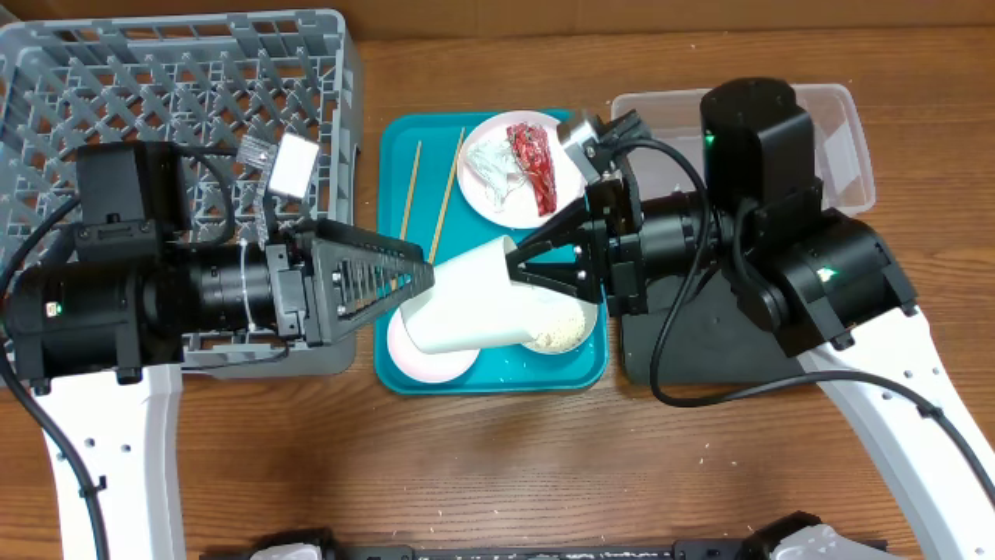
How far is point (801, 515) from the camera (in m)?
0.707
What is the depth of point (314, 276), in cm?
42.1
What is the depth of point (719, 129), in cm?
43.7
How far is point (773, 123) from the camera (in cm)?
42.1
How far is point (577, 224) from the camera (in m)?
0.496
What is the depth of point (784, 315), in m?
0.434
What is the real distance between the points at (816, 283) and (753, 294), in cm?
3.7
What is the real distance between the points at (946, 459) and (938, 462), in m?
0.004
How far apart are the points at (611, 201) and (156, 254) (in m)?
0.298
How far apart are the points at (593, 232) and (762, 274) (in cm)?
11.3
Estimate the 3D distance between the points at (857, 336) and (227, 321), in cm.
39.1
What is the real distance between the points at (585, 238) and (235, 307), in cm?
23.7
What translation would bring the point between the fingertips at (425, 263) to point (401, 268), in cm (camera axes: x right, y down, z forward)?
-0.9, 0.4, -5.7
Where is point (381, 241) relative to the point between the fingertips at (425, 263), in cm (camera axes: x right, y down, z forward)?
-3.7, -1.8, 4.0
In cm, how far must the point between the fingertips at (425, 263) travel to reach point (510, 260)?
6.4
